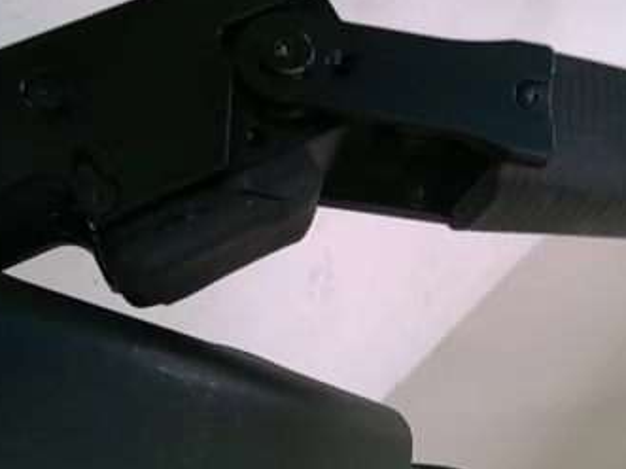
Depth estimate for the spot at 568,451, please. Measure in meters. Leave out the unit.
0.571
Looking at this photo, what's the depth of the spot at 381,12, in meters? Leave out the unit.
0.388
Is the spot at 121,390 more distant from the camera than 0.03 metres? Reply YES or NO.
YES
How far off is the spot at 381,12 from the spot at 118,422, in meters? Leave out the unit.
0.354
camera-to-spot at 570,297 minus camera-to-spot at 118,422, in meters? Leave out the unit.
0.590
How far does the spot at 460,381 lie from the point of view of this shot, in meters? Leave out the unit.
0.627
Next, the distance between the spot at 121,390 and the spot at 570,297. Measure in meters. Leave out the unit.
0.641
